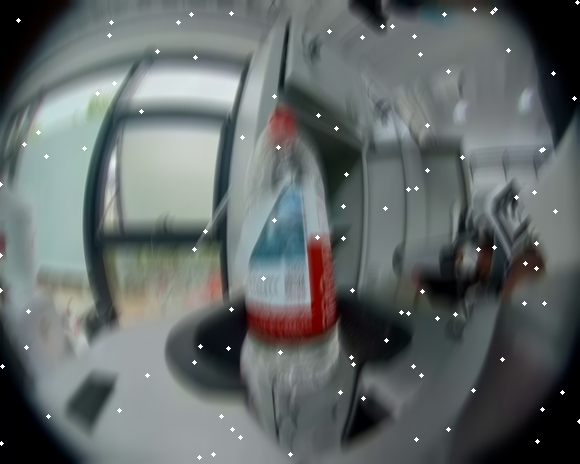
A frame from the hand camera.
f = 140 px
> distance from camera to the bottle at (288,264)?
6.5 centimetres
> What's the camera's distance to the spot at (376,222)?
30.9 centimetres
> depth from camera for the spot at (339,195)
40.7 centimetres
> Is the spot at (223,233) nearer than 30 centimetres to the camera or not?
no
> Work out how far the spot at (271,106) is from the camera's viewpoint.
18.1 centimetres
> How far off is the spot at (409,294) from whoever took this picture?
24.7 centimetres
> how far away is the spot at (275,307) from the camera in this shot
6.1 centimetres
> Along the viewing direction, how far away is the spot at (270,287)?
6.3 centimetres
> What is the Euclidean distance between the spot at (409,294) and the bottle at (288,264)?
36.2 centimetres
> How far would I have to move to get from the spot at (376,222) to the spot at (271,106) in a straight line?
33.5 centimetres
